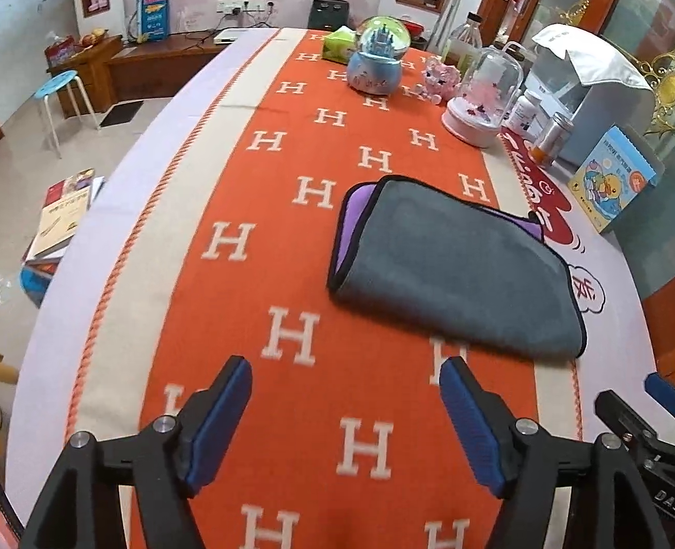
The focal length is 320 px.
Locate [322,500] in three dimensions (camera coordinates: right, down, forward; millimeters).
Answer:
(-13, 177, 203)

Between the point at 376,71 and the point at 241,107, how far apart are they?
240 mm

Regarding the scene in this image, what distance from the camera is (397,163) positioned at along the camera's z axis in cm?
41.9

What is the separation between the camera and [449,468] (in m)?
0.23

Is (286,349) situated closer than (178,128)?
Yes

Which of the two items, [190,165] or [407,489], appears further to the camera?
[190,165]

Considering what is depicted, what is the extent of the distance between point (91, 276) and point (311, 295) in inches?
9.49

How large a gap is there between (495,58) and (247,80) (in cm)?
43.5

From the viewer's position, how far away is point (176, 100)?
44.5 centimetres

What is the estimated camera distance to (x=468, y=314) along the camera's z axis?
0.28 meters

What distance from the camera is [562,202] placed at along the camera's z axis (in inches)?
18.28

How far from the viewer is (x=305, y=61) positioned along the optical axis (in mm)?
570

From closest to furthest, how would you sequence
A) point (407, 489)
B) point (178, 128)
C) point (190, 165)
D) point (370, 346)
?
point (407, 489), point (370, 346), point (190, 165), point (178, 128)

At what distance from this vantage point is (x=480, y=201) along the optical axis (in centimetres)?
41.0

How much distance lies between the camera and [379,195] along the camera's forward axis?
14.10 inches

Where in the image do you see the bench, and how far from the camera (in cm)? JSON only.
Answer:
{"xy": [148, 219], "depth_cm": 31.2}

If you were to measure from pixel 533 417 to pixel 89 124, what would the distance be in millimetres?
2580

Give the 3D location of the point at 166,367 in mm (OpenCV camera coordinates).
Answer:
(-148, 79, 238)
